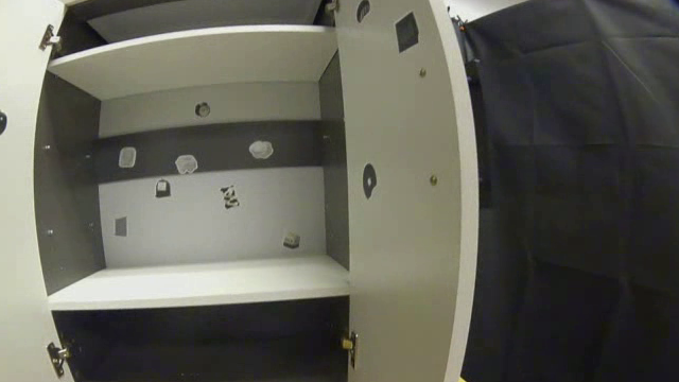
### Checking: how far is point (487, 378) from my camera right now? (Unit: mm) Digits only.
922

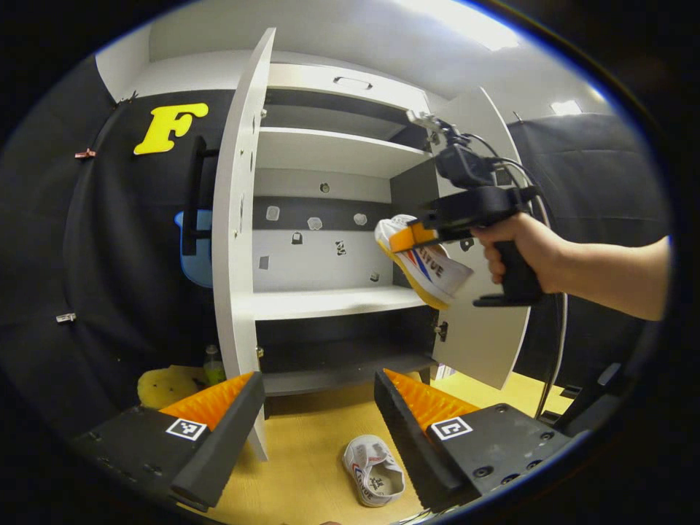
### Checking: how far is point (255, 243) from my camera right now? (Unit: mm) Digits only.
649

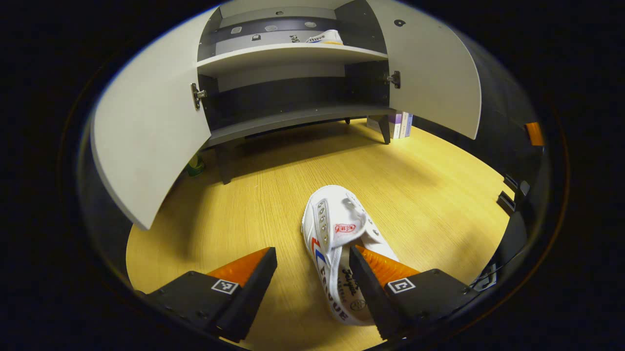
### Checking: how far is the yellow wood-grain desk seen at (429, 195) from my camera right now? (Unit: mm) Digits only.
244

